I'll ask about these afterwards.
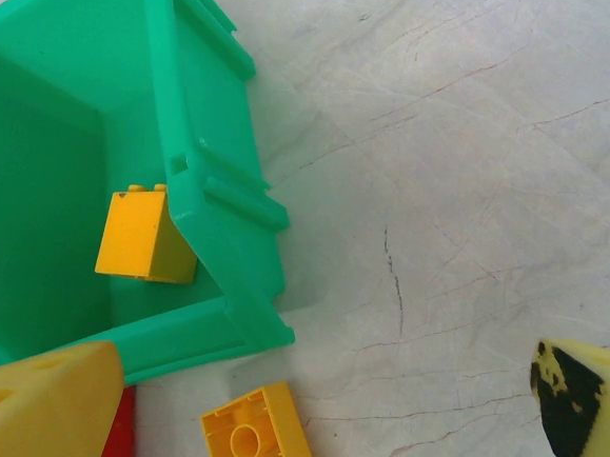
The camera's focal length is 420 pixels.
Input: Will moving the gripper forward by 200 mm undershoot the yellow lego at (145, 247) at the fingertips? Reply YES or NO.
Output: NO
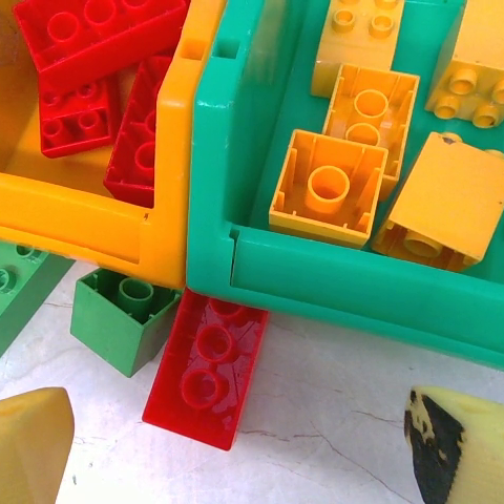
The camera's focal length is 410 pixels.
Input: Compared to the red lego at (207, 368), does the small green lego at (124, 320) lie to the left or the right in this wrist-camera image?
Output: Left
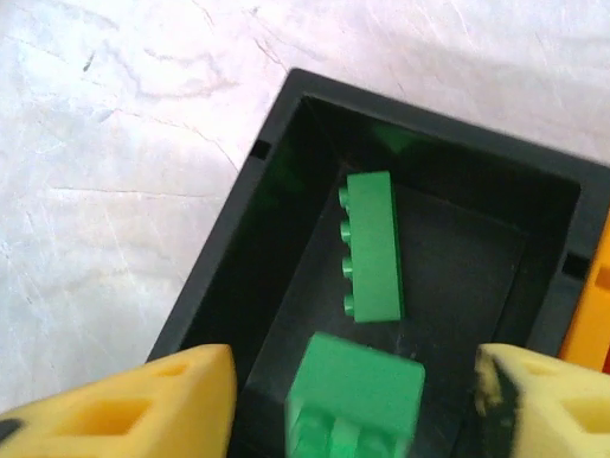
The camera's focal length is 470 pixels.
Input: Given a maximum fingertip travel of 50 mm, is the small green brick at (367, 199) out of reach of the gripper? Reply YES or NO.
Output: YES
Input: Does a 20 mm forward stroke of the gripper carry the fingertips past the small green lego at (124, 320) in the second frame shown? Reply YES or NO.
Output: NO
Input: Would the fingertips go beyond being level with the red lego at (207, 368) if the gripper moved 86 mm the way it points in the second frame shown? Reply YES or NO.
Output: YES
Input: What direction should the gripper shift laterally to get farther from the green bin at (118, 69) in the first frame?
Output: Right
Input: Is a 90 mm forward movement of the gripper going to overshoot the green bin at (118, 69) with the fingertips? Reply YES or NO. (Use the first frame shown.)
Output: NO
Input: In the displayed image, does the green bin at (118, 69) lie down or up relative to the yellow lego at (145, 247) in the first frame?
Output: Up
